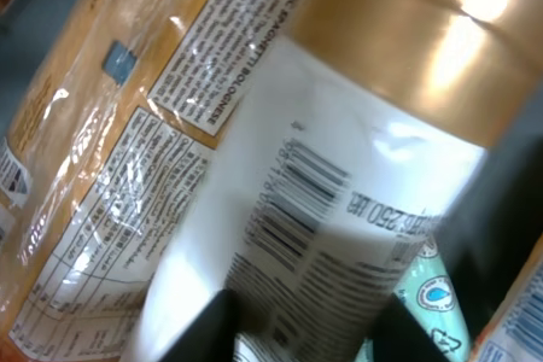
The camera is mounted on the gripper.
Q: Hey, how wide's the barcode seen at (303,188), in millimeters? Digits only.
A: 13
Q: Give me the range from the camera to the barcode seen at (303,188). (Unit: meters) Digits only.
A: 0.074
